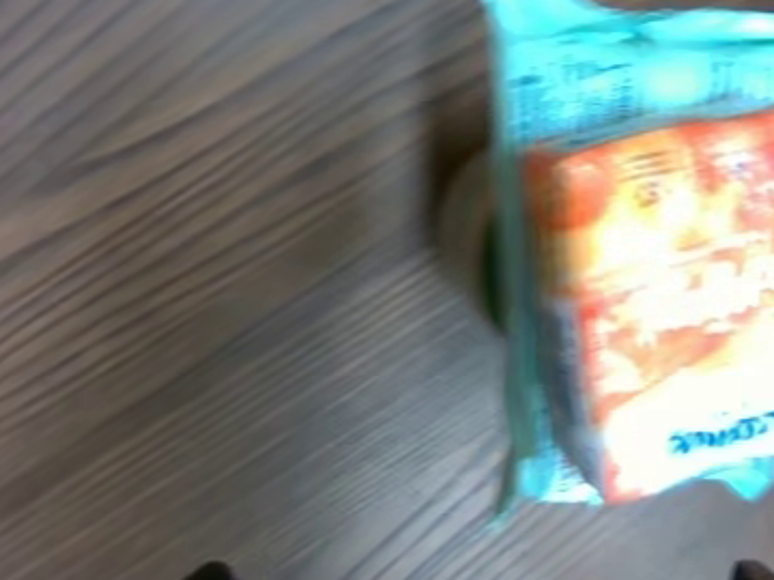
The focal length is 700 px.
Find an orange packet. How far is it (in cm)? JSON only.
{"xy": [684, 209], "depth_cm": 12.6}
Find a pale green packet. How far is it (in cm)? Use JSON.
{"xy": [598, 67], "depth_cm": 14.0}
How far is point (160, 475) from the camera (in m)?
0.26
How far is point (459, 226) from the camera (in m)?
0.24
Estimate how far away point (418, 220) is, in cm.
24.7
